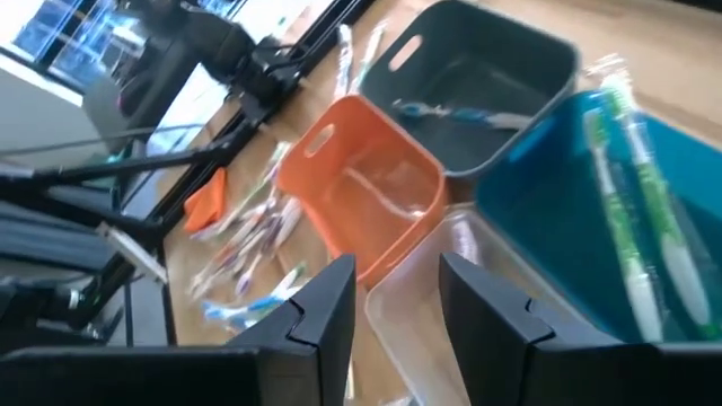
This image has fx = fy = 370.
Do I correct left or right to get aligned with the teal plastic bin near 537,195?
right

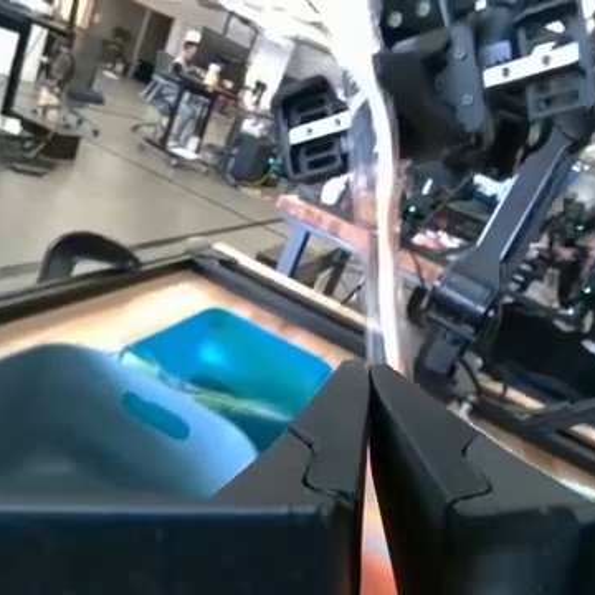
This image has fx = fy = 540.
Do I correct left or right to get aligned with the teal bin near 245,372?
left

